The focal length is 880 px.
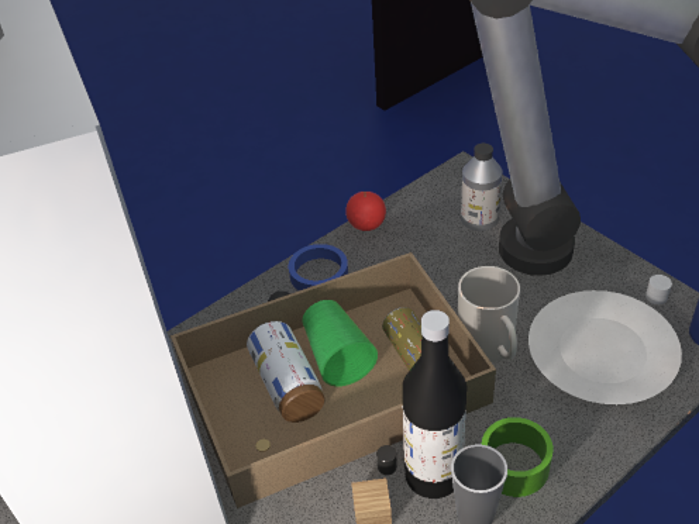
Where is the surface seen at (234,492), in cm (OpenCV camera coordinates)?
(-14.5, 29.1, 110.7)

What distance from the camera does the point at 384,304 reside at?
4.506 ft

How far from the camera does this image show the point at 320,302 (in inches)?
50.55

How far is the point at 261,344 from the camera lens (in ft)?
4.090

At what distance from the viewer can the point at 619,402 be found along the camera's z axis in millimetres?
1192

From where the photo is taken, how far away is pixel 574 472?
113.5cm

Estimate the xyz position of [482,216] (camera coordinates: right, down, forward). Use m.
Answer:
(0.222, -0.076, 1.464)

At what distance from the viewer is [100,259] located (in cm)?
71.9

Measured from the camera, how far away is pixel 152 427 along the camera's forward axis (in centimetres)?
87.1

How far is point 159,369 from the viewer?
824mm

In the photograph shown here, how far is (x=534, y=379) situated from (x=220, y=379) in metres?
0.456

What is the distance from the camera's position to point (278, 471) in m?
1.116

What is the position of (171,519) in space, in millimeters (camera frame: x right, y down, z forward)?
(-199, 287, 980)
